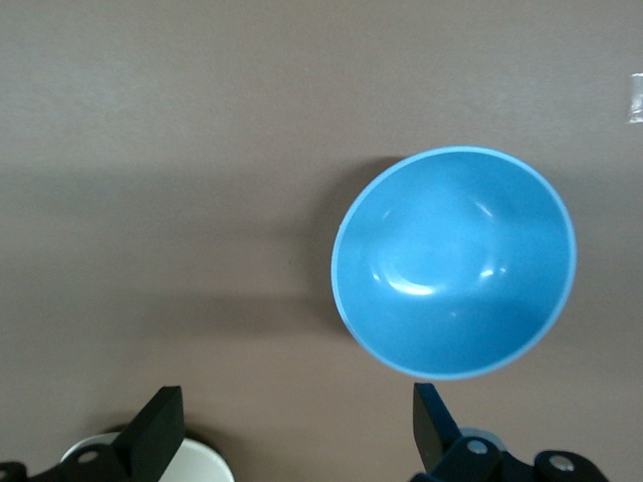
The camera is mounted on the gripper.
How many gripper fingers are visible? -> Two gripper fingers are visible.
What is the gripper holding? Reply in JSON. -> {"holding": null}
What's the range from the camera to the blue bowl located at (454, 261)? A rough figure will do. -> 27 cm
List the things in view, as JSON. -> ["blue bowl", "white round object", "black gripper fingers", "small shiny clear or silvery object at the right edge"]
For this image, determine the depth of the surface at (395, 387). A rough figure will do. -> 30 cm
